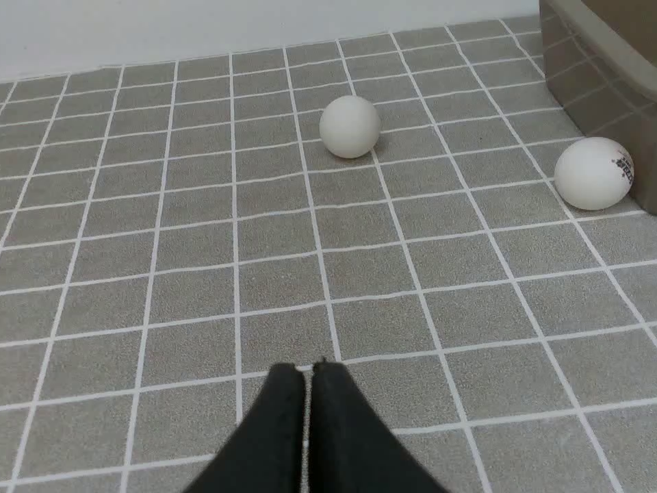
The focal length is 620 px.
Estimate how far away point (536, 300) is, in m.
0.304
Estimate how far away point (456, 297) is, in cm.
30.9
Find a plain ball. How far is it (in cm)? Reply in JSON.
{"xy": [350, 127], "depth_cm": 39.1}
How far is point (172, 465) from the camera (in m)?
0.252
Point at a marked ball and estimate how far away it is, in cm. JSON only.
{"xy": [595, 172], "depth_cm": 33.0}
